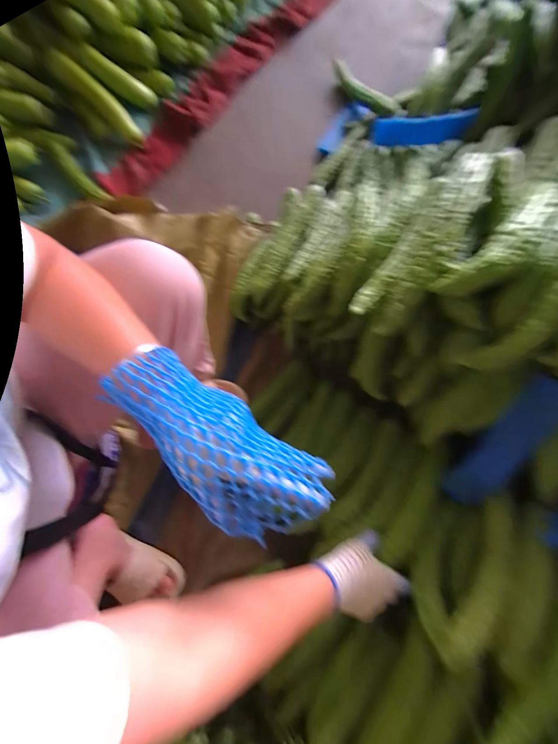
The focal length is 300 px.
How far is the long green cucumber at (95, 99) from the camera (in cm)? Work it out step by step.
Endpoints: (44, 51), (142, 140)
Real size ≈ 36.1 cm
Size in pixels = √((142 − 44)² + (140 − 51)²) = 132 px
Depth = focal length × real size / size in pixels = 300 × 36.1 / 132 = 82.0 cm
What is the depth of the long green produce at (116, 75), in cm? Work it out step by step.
Endpoints: (75, 48), (156, 106)
Real size ≈ 27.3 cm
Size in pixels = √((156 − 75)² + (106 − 48)²) = 100 px
Depth = focal length × real size / size in pixels = 300 × 27.3 / 100 = 81.9 cm
